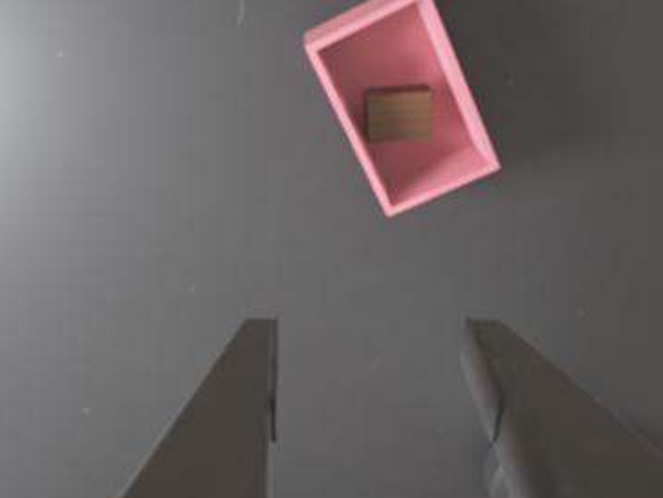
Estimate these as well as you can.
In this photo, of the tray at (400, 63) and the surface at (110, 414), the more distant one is the surface at (110, 414).
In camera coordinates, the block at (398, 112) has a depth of thirty-two centimetres.
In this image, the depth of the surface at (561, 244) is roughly thirty-seven centimetres.
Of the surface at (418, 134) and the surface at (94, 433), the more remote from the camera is the surface at (94, 433).
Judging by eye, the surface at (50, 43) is thirty-one centimetres from the camera.
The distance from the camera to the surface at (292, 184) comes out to thirty-five centimetres.
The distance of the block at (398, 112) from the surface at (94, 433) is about twenty-eight centimetres.
